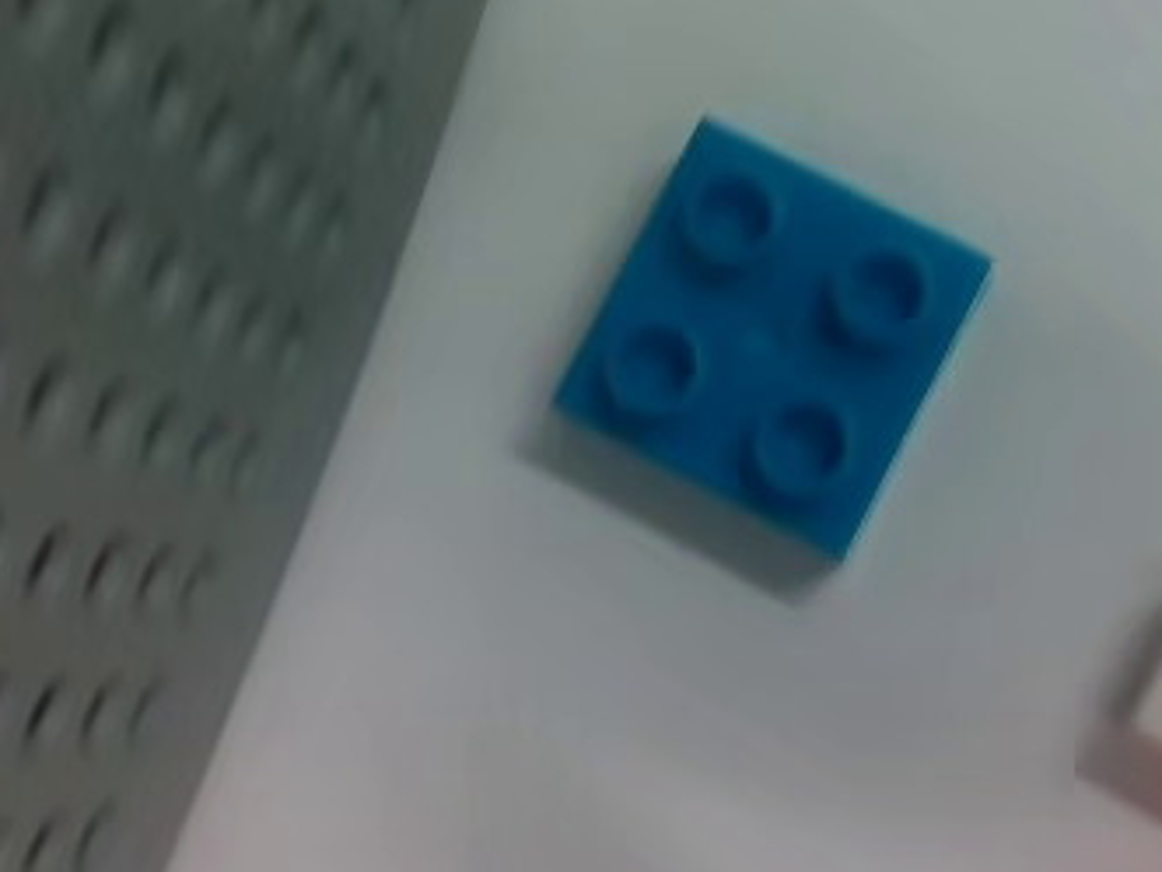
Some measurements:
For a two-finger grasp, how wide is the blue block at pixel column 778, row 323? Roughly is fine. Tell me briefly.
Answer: That'd be about 3cm.
